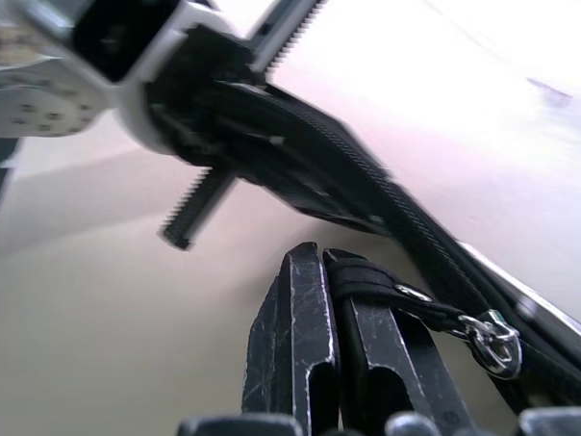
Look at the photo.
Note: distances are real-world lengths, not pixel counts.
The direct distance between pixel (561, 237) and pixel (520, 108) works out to 0.101m.
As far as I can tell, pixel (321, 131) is 0.116m from the camera.
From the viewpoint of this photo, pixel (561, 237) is 0.184m away.
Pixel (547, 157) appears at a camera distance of 0.215m.
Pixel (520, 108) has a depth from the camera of 0.243m.
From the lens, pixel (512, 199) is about 0.201m away.
